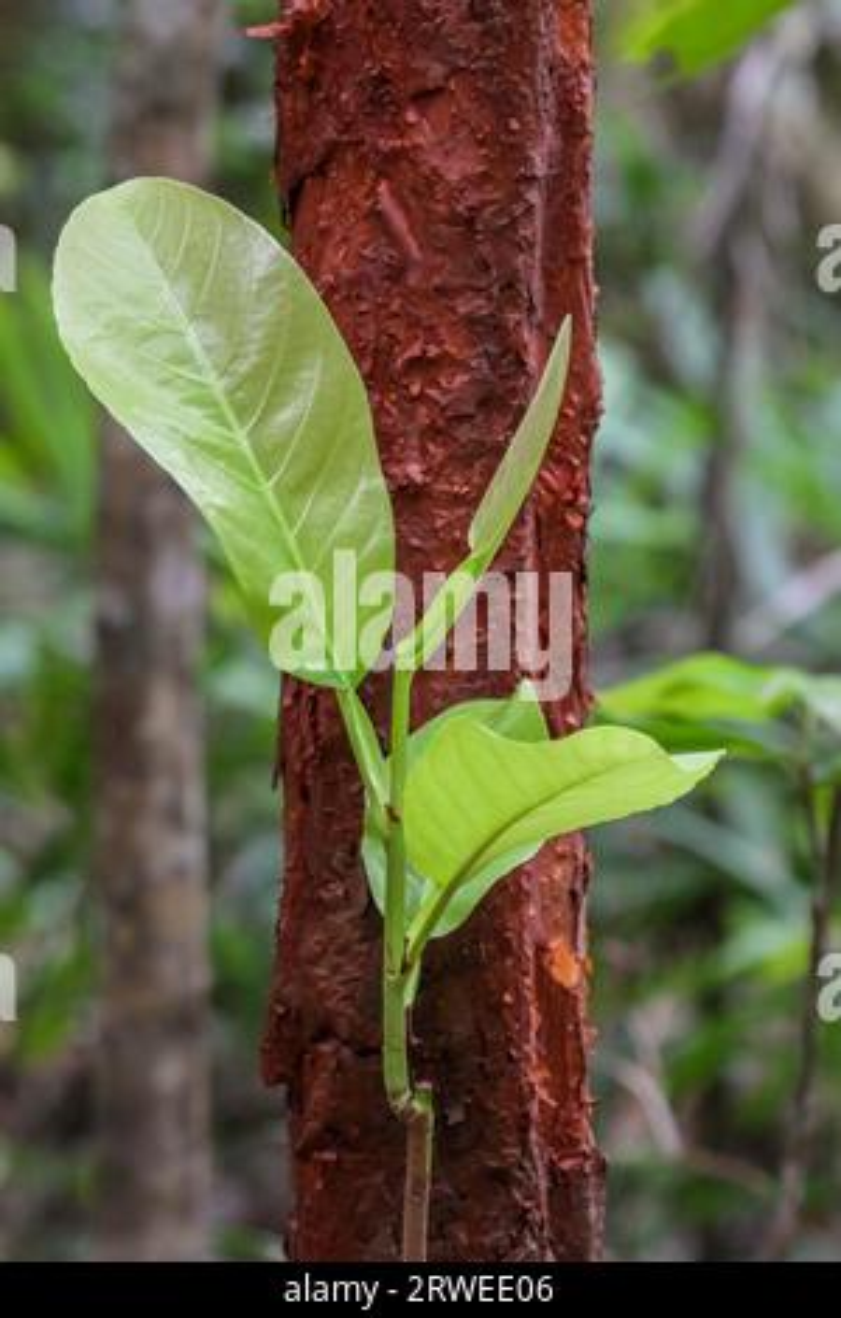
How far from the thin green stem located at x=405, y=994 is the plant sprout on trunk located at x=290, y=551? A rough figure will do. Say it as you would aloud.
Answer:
Thirteen centimetres
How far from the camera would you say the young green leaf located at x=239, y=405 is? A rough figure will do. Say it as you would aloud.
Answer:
Eighty centimetres
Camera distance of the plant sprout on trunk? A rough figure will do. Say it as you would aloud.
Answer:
Seventy-nine centimetres
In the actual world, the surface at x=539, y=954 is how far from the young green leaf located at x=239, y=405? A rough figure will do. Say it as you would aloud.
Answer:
Twenty centimetres
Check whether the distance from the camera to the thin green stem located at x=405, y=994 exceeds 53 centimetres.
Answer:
Yes
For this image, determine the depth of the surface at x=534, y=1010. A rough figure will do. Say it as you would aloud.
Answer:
Eighty-seven centimetres
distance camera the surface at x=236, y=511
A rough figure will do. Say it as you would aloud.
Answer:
Seventy-nine centimetres
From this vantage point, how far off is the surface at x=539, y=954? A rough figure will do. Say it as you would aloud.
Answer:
Eighty-eight centimetres
